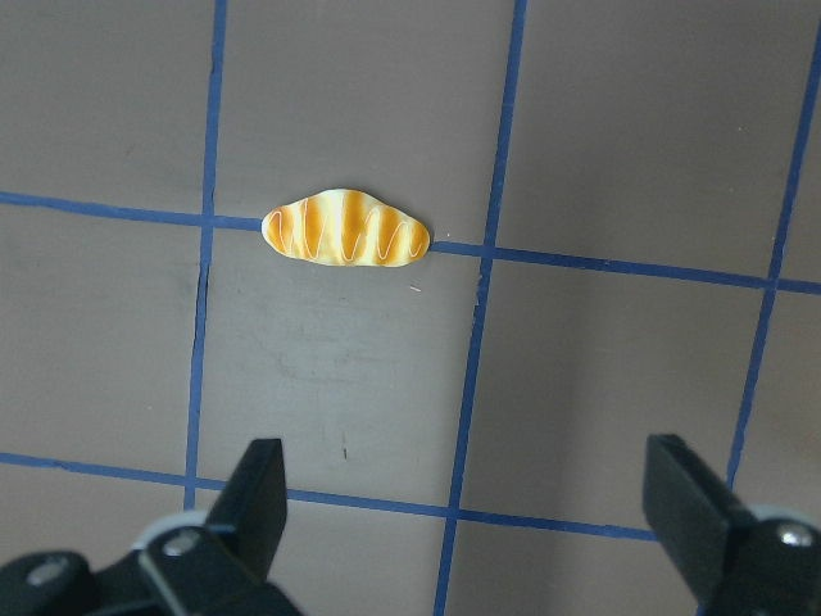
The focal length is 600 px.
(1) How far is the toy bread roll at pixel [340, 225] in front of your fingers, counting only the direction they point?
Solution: 12.4 inches
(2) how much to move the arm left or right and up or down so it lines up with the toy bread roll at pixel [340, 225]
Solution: 3.2 inches left / 1.4 inches up
